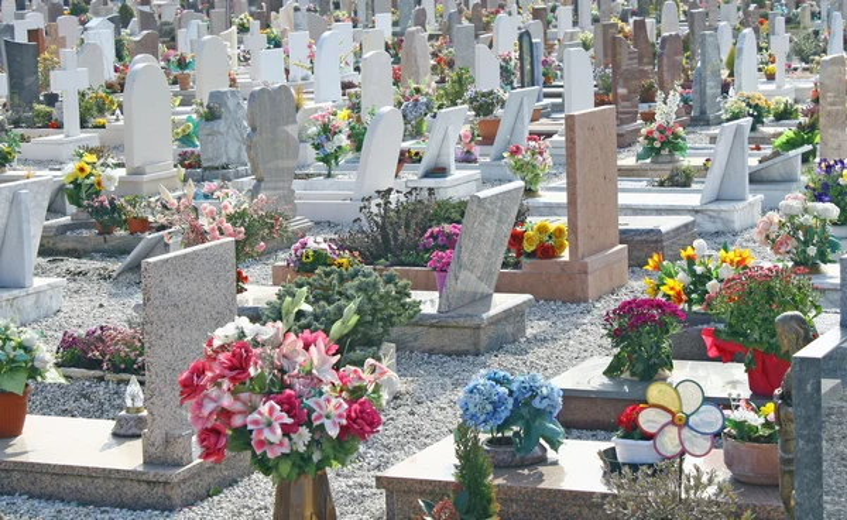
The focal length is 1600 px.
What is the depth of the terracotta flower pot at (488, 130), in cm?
2053.1
